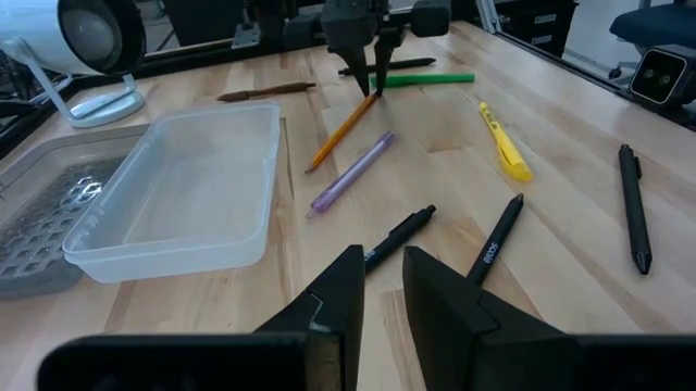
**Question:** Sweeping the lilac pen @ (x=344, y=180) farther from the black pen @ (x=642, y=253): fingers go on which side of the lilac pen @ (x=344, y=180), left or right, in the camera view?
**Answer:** right

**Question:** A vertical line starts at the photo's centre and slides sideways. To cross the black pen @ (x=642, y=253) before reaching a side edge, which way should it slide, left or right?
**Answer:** right

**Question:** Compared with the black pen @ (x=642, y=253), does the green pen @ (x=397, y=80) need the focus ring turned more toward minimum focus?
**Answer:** no

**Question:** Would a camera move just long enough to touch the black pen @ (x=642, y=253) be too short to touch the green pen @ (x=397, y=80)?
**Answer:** yes

